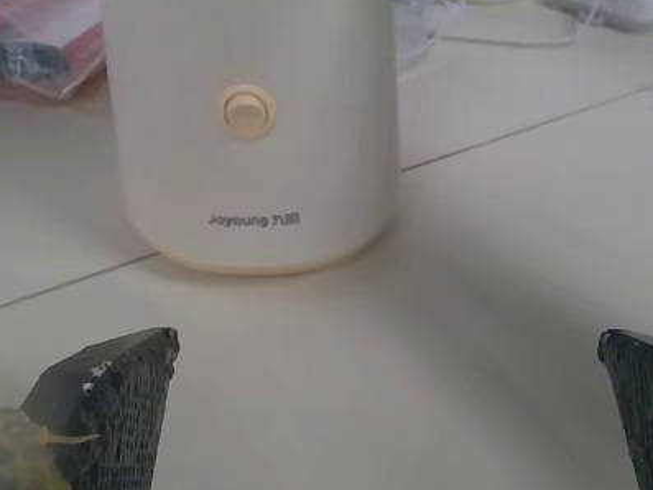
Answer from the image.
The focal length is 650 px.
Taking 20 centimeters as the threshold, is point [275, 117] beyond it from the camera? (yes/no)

yes

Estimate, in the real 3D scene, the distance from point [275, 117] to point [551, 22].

approx. 38.8 centimeters

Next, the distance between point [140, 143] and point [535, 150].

approx. 22.7 centimeters

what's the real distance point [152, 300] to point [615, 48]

approx. 41.7 centimeters

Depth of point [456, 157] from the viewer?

approx. 37.8 centimeters

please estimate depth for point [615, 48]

approx. 51.3 centimeters

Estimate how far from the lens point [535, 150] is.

approx. 38.4 centimeters

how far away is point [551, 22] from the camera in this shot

approx. 55.5 centimeters

